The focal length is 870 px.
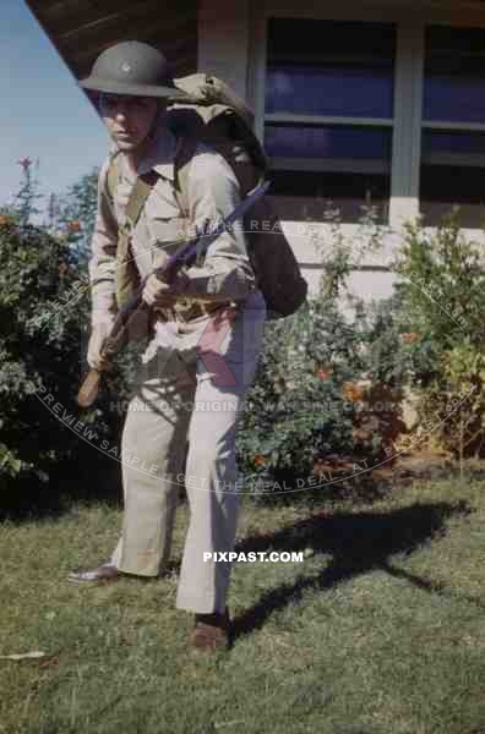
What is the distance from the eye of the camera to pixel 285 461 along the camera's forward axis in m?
4.93

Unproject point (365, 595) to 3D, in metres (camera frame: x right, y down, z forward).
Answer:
(0.52, 0.96, 3.65)

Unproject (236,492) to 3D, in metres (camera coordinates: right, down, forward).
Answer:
(-0.02, 0.46, 3.19)

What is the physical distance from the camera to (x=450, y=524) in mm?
4523

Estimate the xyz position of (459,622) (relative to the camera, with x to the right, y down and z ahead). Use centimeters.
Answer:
(85, 100, 340)

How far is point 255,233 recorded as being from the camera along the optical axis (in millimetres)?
3270

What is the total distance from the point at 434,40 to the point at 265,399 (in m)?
3.31

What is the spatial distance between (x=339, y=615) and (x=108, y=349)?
140 cm

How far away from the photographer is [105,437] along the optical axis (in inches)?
201

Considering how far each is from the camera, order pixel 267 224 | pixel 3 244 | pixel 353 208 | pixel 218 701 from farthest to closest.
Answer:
pixel 353 208 → pixel 3 244 → pixel 267 224 → pixel 218 701

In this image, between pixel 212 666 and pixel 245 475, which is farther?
pixel 245 475

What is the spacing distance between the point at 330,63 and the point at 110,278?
3.88 meters

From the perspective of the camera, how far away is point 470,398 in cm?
543

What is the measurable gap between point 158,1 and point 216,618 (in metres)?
5.06

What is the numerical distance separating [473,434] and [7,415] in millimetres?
2886

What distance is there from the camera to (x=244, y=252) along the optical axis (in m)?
2.97

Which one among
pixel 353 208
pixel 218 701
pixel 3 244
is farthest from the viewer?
pixel 353 208

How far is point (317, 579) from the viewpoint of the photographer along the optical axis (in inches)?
151

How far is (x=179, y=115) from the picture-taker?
3234 millimetres

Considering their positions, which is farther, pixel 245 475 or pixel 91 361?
pixel 245 475

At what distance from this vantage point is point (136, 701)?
276 cm

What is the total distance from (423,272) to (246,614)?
2.92 meters
